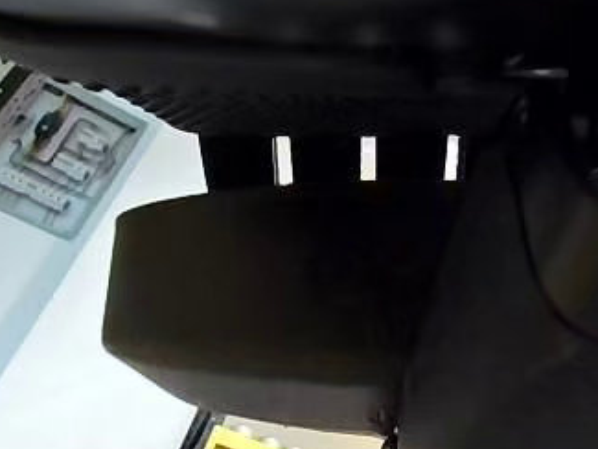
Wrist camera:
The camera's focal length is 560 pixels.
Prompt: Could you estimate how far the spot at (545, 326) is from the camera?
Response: Maybe 6.6 centimeters.

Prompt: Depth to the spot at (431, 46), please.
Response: The camera is 6.0 centimeters from the spot at (431, 46).

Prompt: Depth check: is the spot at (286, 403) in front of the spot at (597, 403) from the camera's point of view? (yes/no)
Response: No.

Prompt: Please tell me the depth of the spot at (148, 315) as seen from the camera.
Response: Close to 11.3 centimeters.

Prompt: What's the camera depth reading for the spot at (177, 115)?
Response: It's roughly 9.1 centimeters from the lens.

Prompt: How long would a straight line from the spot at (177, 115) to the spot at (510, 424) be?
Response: Close to 6.8 centimeters.

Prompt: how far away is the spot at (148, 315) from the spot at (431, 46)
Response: That's roughly 7.8 centimeters.

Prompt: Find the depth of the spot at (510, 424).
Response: 7.4 centimeters from the camera.

